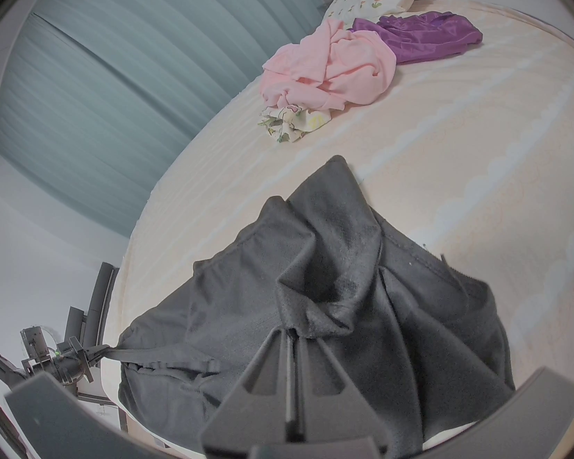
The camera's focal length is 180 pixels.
Point (274, 175) appears at a camera distance of 22.4 centimetres.
Of point (219, 248) and point (125, 215), nearest the camera position is point (219, 248).
From point (175, 88) to point (239, 166) it is 141.2 centimetres.
The Euclidean distance from point (392, 132) to point (125, 215) measures 257.9 centimetres.
Measured from the camera, point (239, 166) is 30.6 centimetres away.
Ranking point (218, 94) and point (392, 132) by depth, the farther comes out as point (218, 94).
Point (175, 88) sits 101.2 centimetres from the camera.
The real-world distance between point (274, 175) and point (219, 248) is approximately 11.6 centimetres.
